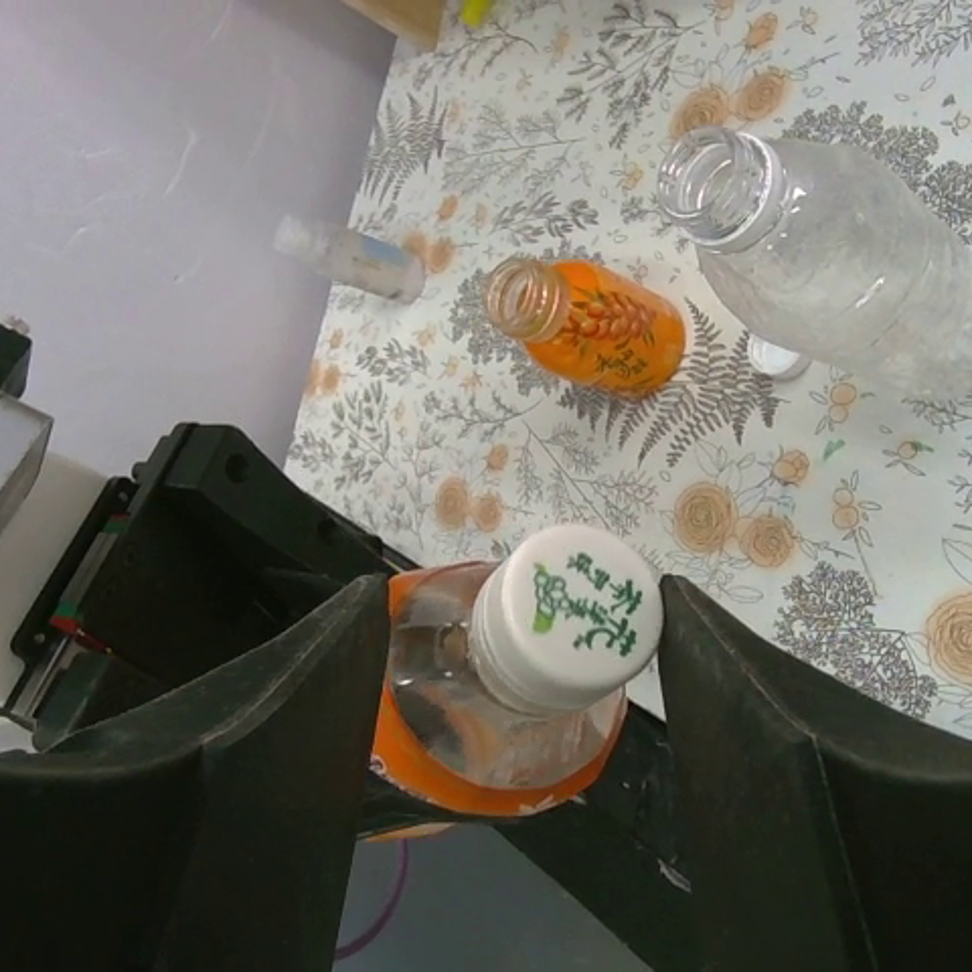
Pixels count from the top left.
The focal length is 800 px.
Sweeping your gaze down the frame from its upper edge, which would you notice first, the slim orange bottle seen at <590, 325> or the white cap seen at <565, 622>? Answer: the slim orange bottle
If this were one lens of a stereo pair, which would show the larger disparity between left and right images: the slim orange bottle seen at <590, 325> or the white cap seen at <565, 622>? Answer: the white cap
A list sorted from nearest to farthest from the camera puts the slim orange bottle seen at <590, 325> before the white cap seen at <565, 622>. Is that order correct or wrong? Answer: wrong
